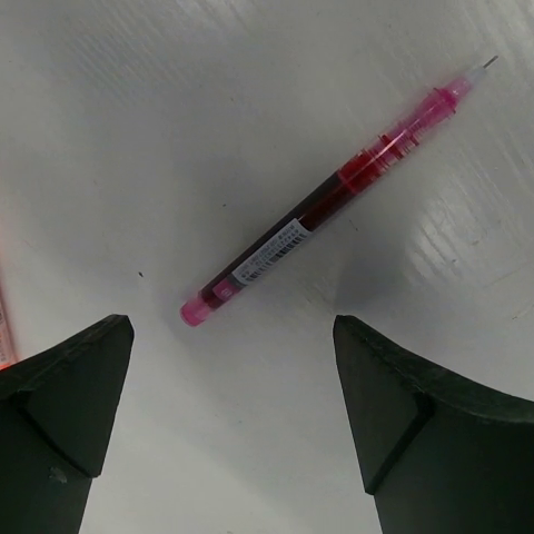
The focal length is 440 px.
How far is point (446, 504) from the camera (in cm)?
7.0
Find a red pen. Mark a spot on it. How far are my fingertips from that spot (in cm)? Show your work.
Where the fingertips would meet: pixel (230, 320), depth ≈ 14.9 cm
Red pen: pixel (392, 147), depth ≈ 12.3 cm
Forward = object depth - fingertip depth = 12.3 - 14.9 = -2.6 cm
Right of the fingertips ≈ 4.7 cm
Down from the fingertips ≈ -5.2 cm
Total distance = √(forward² + right² + down²) = √((-2.6)² + 4.7² + (-5.2)²) = 7.5 cm
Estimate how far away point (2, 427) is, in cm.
7.3
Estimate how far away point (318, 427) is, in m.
0.186
